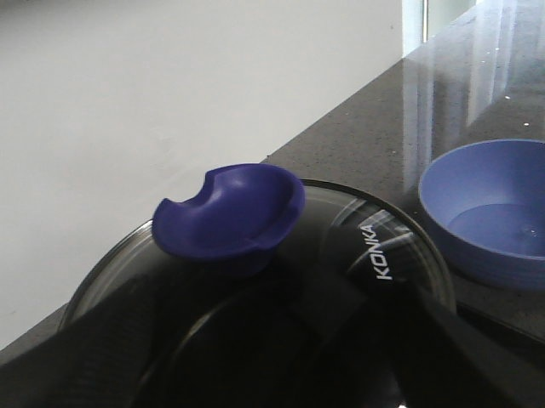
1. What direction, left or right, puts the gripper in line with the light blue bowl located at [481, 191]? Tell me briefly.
Hmm, right.
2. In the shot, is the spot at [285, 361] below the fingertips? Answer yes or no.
Yes.
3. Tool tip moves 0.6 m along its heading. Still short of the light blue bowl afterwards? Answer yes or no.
no
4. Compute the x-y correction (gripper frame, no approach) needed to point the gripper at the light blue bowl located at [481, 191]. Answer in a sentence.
Go 0.195 m right and 0.068 m down.
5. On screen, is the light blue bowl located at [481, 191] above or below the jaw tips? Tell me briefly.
The light blue bowl located at [481, 191] appears above the jaw tips in the image.
